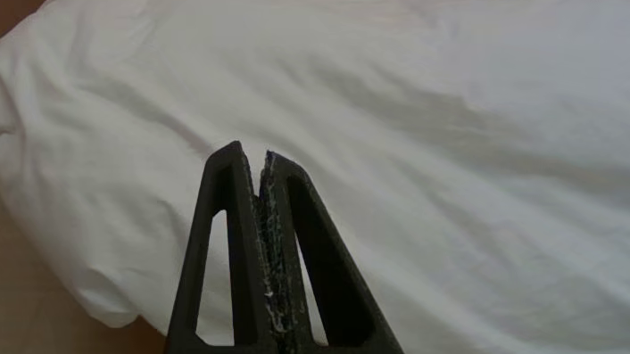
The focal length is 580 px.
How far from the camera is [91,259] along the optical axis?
1.662ft

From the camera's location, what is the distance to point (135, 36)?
61.1 cm

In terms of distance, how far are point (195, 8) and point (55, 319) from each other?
0.655 meters

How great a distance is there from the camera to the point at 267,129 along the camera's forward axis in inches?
22.04

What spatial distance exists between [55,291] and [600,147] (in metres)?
0.909

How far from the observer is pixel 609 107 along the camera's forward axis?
0.615 meters

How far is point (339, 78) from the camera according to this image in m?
0.589

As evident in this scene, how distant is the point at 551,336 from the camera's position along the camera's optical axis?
0.614 meters

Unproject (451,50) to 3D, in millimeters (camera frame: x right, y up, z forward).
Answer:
(134, 129, 622)

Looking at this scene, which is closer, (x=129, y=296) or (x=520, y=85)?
(x=129, y=296)

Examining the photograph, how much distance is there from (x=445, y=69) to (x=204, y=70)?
0.784 feet

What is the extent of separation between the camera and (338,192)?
563mm

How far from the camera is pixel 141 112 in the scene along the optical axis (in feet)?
1.799

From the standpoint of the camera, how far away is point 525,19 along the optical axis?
673mm

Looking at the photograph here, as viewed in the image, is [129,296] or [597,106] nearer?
[129,296]

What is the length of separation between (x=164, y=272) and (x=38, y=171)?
0.524 feet

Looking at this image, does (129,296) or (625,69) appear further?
(625,69)

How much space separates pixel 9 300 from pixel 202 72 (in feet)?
2.346

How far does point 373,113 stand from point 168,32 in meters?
0.232

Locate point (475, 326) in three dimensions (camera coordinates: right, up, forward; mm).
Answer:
(153, -146, 592)

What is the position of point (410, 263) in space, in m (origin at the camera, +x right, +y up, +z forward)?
(0.090, -0.084, 0.583)
